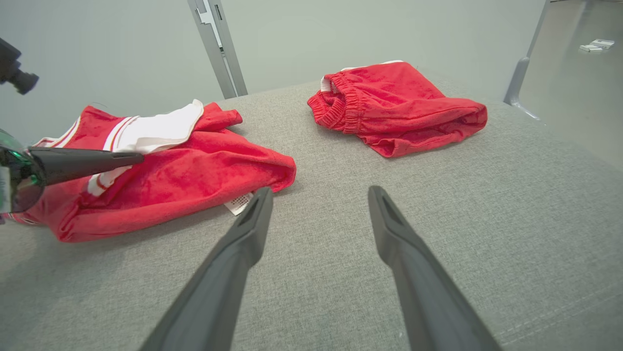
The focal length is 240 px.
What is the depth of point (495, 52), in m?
0.802
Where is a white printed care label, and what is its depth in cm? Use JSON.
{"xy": [234, 205], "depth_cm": 22.9}
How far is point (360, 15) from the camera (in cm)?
68.9
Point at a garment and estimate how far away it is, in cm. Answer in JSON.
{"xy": [377, 101], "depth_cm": 26.0}
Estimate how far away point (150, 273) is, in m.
0.193
